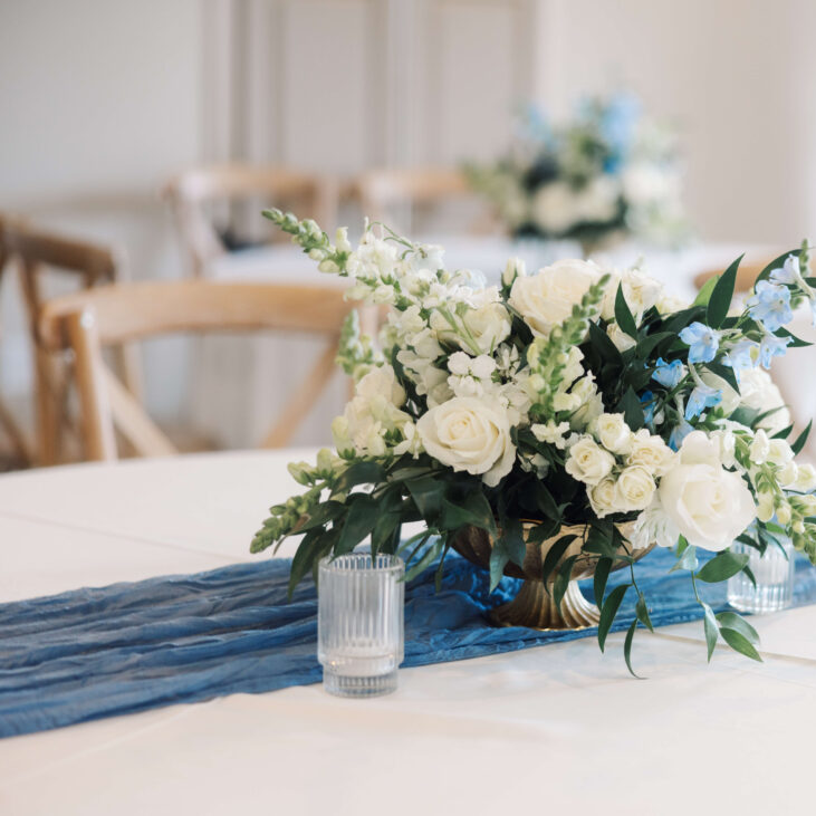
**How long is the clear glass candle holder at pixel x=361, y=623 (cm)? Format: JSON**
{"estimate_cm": 9.8}

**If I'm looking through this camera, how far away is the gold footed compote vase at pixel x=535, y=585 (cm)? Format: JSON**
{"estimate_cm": 148.4}

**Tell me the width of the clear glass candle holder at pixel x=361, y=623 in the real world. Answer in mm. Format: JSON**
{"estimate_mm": 59}

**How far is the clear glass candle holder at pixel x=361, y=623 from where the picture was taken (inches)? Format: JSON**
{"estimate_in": 52.7}

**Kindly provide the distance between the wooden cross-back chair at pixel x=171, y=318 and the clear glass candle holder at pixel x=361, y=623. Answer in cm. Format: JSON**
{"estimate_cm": 97.8}

